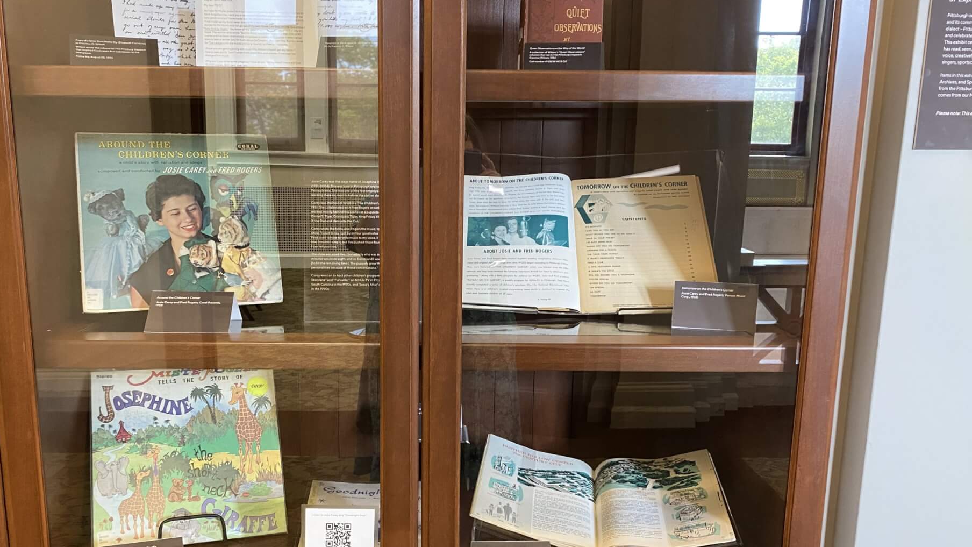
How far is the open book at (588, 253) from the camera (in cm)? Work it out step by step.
Edge pixels: (463, 244), (712, 248)
Actual size: about 38.6 cm
Size in the image = sqrt((712 - 463)^2 + (248 - 244)^2) = 249 px
Focal length: about 700 px
Depth = focal length * actual size / size in the image = 700 * 38.6 / 249 = 108.5 cm
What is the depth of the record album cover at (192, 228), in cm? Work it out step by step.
Edge pixels: (79, 225), (277, 225)
Actual size: about 29.2 cm
Size in the image = 277 - 79 = 198 px
Depth = focal length * actual size / size in the image = 700 * 29.2 / 198 = 103.2 cm
